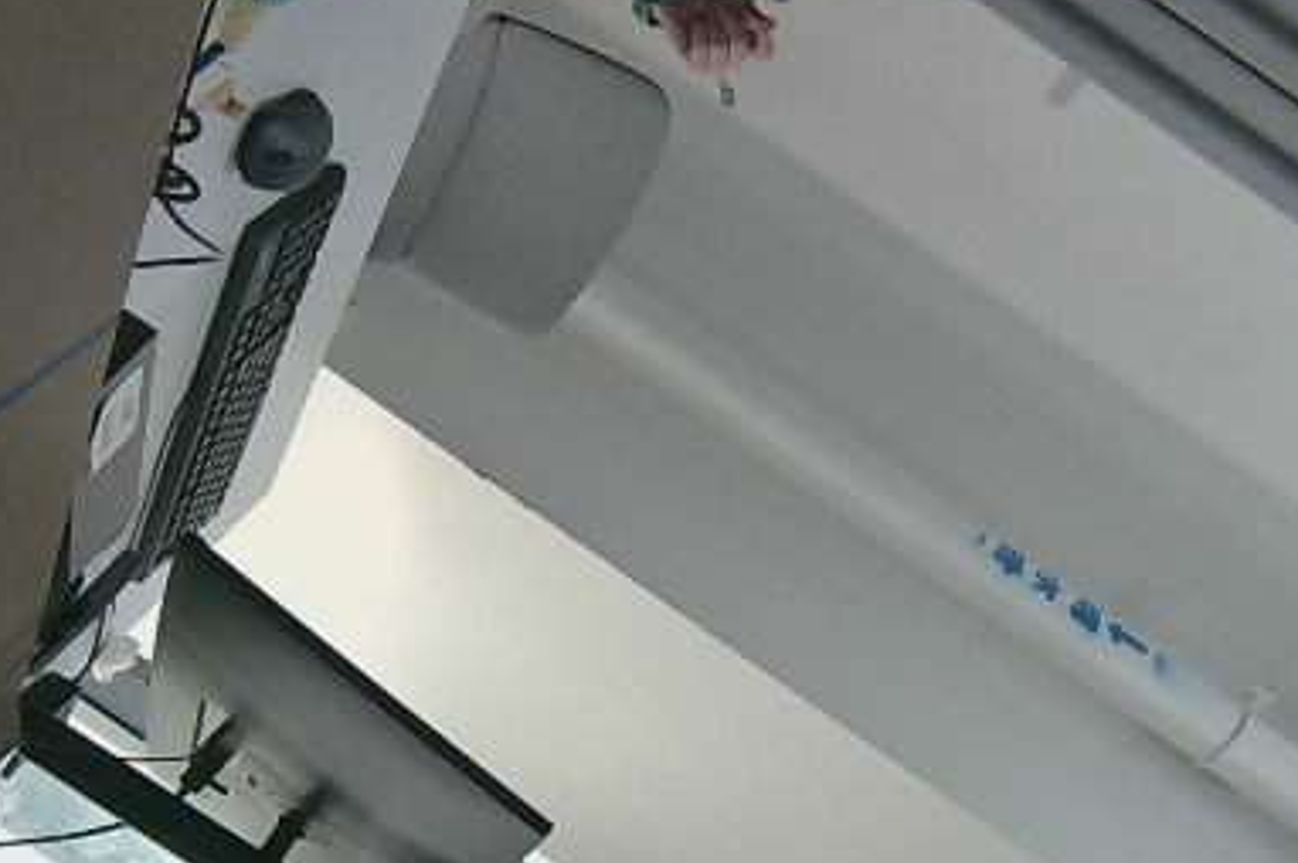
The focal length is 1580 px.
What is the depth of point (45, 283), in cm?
70.1
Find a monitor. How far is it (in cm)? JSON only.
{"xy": [314, 769], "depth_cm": 117.9}
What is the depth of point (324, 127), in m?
1.136
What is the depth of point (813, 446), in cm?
254.7
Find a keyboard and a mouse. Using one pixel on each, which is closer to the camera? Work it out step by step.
Keyboard: pixel (276, 249), depth ≈ 125.6 cm
Mouse: pixel (287, 141), depth ≈ 109.9 cm
Compare the depths: 109.9 < 125.6
Closer to the camera: mouse
